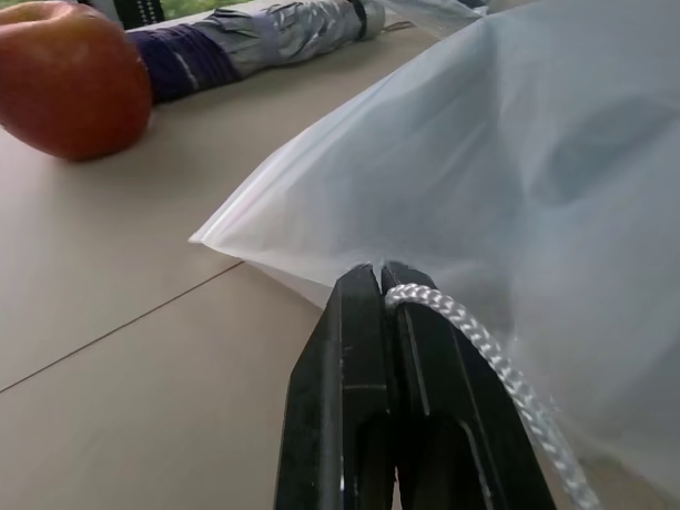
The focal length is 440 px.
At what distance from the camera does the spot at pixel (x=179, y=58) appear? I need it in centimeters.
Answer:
28.5
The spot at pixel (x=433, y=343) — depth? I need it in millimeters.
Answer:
66
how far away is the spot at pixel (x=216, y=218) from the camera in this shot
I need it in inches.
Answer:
7.0
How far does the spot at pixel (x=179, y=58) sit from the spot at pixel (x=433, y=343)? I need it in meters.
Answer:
0.289
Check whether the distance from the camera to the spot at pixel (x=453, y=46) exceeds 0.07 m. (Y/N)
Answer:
Y.
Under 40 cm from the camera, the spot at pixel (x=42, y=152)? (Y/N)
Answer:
Y.
